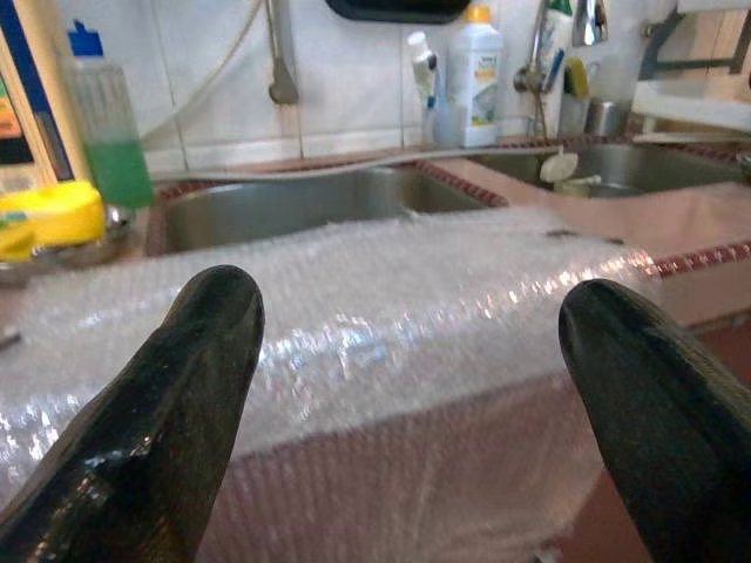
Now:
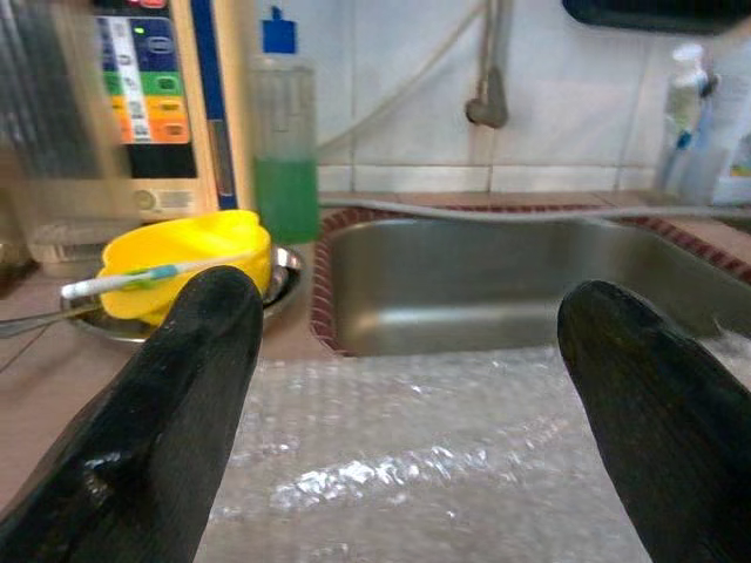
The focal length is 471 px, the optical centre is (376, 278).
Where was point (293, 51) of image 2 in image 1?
[101, 55]
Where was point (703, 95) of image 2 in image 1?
[431, 69]
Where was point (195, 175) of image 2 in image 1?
[32, 162]
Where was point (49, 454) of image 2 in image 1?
on the gripper
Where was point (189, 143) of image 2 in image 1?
[22, 136]
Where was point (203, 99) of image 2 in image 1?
[27, 98]
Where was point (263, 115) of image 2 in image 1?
[84, 108]
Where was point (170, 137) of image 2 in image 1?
[4, 133]
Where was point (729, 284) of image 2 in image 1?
[458, 196]
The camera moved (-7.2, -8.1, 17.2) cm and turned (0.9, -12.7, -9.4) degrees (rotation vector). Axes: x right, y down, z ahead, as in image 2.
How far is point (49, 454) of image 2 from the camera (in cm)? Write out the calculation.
Match in image 1: it moves with the camera, so can't triangulate
Depth ≈ 5.7 cm
